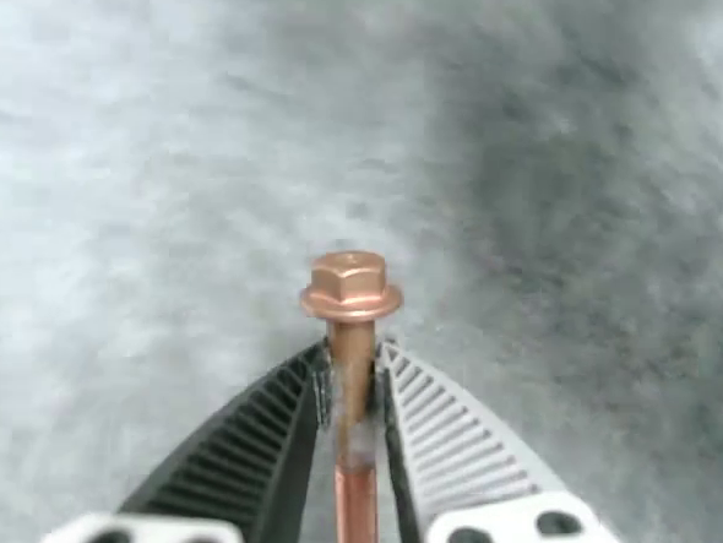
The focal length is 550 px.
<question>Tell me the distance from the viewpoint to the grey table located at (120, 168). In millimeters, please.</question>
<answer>~206 millimeters</answer>
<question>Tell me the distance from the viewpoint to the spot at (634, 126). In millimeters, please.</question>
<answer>~152 millimeters</answer>
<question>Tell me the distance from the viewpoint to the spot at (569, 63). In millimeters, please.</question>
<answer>~157 millimeters</answer>
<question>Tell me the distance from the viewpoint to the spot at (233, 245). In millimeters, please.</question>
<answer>~190 millimeters</answer>
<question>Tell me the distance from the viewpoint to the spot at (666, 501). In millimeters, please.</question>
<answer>~144 millimeters</answer>
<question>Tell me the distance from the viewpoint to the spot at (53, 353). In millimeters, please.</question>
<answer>~213 millimeters</answer>
